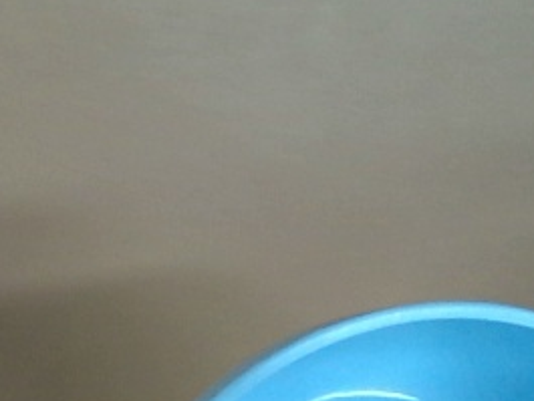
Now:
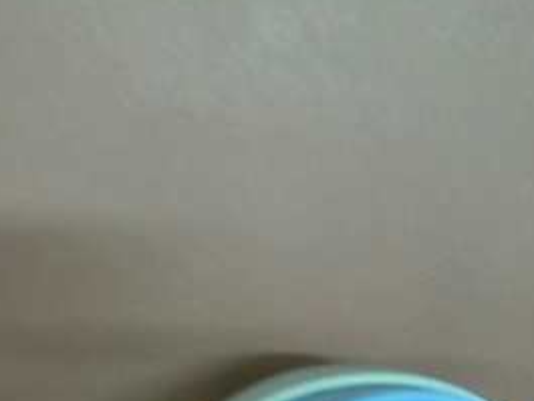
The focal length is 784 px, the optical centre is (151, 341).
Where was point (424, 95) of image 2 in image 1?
out of view
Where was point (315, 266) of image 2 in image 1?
out of view
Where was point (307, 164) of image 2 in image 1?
out of view
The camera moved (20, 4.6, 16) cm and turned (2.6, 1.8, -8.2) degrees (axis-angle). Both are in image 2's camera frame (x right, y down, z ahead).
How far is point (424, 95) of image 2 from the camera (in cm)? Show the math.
Same point in image 1: out of view, so can't triangulate
Depth by eye: about 24.8 cm
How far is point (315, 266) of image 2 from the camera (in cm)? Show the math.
Same point in image 1: out of view, so can't triangulate
Depth by eye: about 26.1 cm
